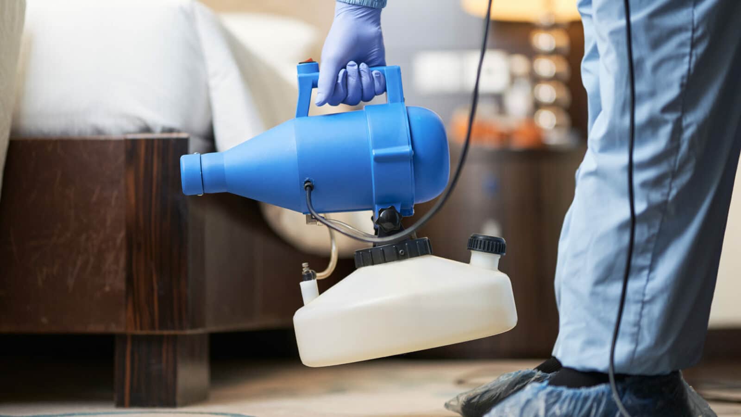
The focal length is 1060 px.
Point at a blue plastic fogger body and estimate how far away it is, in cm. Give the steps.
Location: (333, 156)
Endpoints: (182, 173), (447, 145)
Size in the image = sqrt((447 - 182)**2 + (173 - 145)**2) = 266 px
Real size ~ 34.2 cm
Depth = focal length * real size / size in the image = 1060 * 34.2 / 266 = 136.3 cm
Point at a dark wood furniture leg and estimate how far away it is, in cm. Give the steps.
Location: (161, 369)
Endpoints: (116, 374), (208, 366)
Size in the image = sqrt((208 - 116)**2 + (374 - 366)**2) = 92 px
Real size ~ 15.7 cm
Depth = focal length * real size / size in the image = 1060 * 15.7 / 92 = 180.9 cm
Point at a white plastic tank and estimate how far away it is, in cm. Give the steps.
Location: (407, 303)
Endpoints: (296, 332), (507, 279)
Size in the image = sqrt((507 - 296)**2 + (332 - 279)**2) = 218 px
Real size ~ 27.0 cm
Depth = focal length * real size / size in the image = 1060 * 27.0 / 218 = 131.3 cm
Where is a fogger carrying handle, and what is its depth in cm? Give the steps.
Location: (313, 78)
Endpoints: (298, 87), (401, 81)
Size in the image = sqrt((401 - 298)**2 + (87 - 81)**2) = 103 px
Real size ~ 13.6 cm
Depth = focal length * real size / size in the image = 1060 * 13.6 / 103 = 140.0 cm
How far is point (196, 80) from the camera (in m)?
1.906
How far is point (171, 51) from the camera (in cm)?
186.2
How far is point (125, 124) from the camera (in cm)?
180.8
